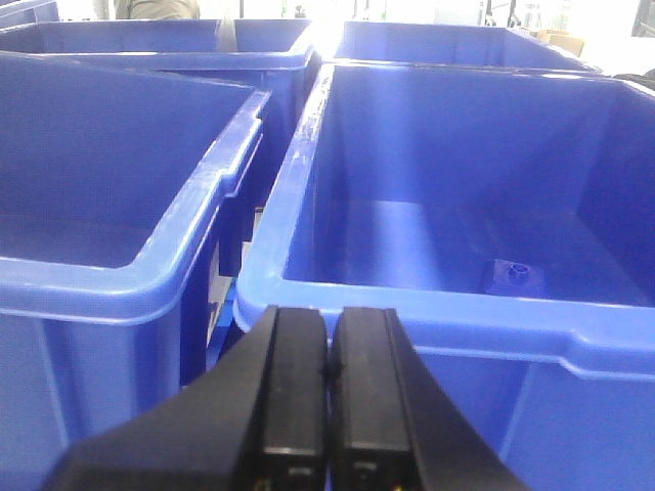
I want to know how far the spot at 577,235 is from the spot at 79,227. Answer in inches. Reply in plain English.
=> ~21.7in
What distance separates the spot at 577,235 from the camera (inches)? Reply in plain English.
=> 22.9in or so.
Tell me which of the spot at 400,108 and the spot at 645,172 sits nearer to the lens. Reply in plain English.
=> It looks like the spot at 645,172 is nearer.
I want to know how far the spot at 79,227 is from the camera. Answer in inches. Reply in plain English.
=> I'd say 21.2in.
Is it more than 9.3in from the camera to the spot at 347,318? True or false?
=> false
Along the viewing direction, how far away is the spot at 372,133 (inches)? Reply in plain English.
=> Depth: 24.0in.
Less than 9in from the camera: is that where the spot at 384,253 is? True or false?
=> false
